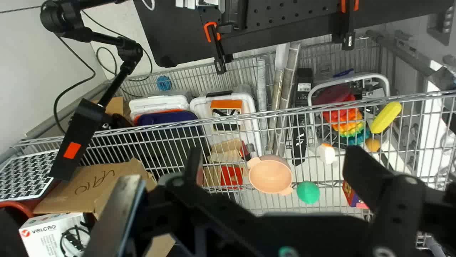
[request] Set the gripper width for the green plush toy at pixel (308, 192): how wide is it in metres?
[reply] Looks like 0.064 m.
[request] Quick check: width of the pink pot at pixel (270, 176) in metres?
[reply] It measures about 0.117 m.
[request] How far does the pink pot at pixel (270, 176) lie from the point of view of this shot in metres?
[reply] 0.719 m from the camera.
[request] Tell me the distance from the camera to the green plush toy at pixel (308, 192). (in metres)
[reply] Maybe 0.752 m.
